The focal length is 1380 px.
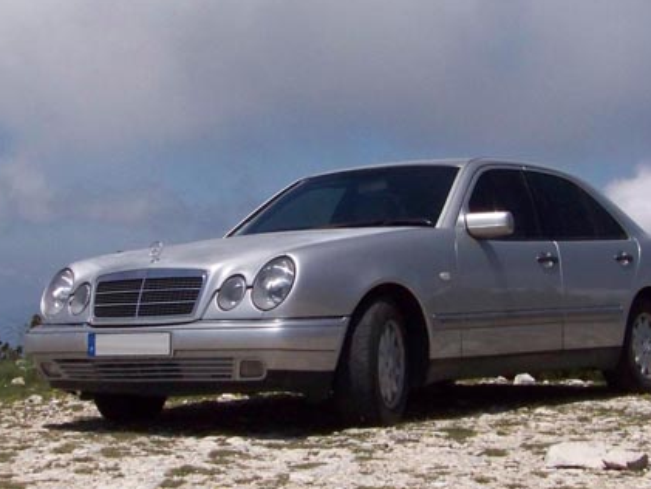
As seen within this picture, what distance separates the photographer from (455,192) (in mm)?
8612

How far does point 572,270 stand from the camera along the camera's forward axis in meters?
9.28

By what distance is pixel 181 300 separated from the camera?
24.7ft

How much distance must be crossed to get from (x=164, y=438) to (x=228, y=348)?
2.38 feet

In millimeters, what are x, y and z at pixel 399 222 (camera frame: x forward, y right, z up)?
(8439, 455, 136)

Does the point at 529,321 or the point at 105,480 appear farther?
the point at 529,321

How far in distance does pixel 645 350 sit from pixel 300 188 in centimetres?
292

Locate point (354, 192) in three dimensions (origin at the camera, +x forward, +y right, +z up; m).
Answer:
(8.87, 0.19, 0.33)

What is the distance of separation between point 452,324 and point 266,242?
48.8 inches

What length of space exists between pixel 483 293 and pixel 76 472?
298 cm

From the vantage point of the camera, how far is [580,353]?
30.8 feet

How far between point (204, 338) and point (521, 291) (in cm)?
238

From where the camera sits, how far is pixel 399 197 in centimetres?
869

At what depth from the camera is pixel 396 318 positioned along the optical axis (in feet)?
25.8

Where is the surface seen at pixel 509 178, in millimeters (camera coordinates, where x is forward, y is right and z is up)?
(9223, 1232, 438)

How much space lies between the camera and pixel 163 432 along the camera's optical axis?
790 cm

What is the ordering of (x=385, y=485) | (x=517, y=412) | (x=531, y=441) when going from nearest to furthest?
(x=385, y=485), (x=531, y=441), (x=517, y=412)

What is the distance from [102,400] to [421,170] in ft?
8.11

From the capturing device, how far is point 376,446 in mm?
7040

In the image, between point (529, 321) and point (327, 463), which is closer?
point (327, 463)

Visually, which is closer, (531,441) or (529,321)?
(531,441)

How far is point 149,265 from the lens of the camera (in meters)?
7.78

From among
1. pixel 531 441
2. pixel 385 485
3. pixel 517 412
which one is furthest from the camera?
pixel 517 412
